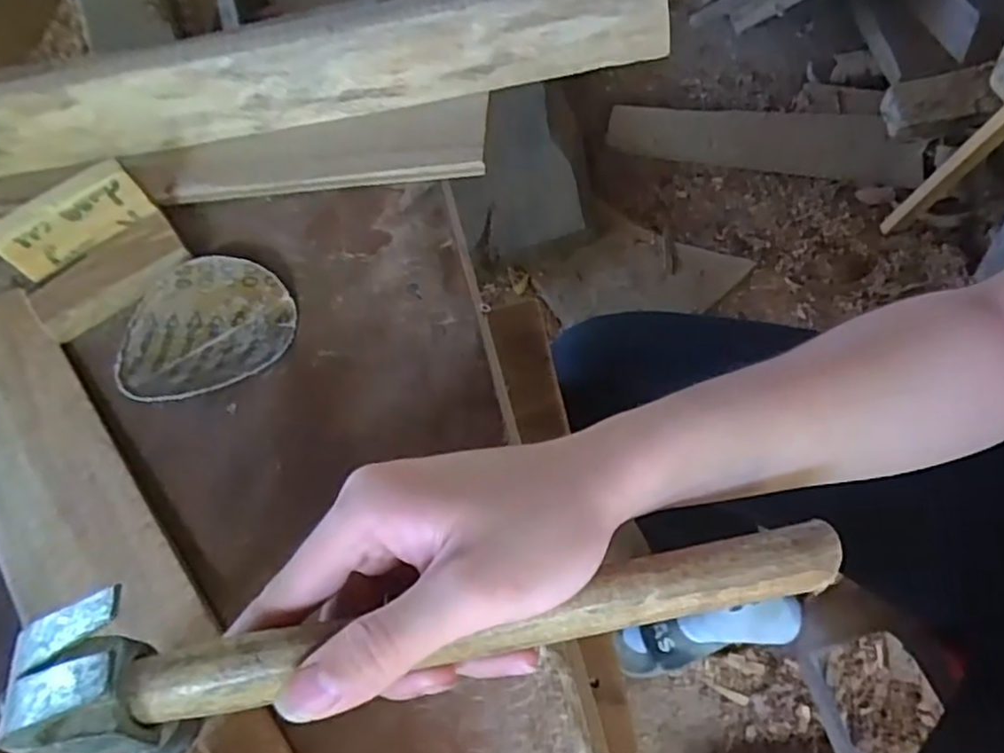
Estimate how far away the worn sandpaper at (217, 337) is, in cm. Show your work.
Edges: (126, 328), (297, 328)
Physical size ≈ 9.1 cm
Size in pixels = 297 - 126 = 171 px
Focal length ≈ 690 px
Distance from the camera = focal length * physical size / size in pixels = 690 * 9.1 / 171 = 36.7 cm
